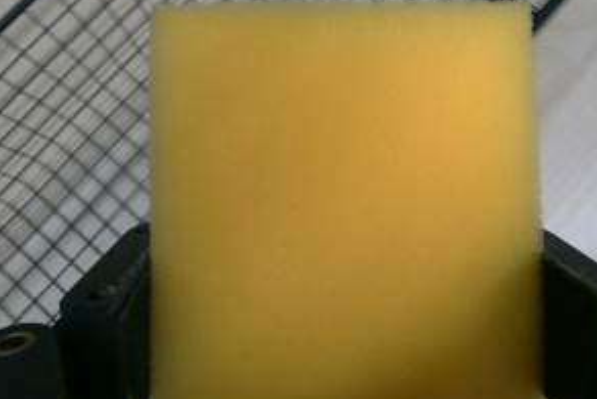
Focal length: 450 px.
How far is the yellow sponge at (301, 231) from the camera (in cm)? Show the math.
Actual span ≈ 6.3 cm
Opposite edges: (152, 231), (540, 231)
Apparent span = 540 − 152 = 388 px
Depth = focal length × actual span / apparent span = 450 × 6.3 / 388 = 7.3 cm
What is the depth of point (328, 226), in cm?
6.8
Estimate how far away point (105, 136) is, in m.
0.230
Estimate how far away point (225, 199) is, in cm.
6.7
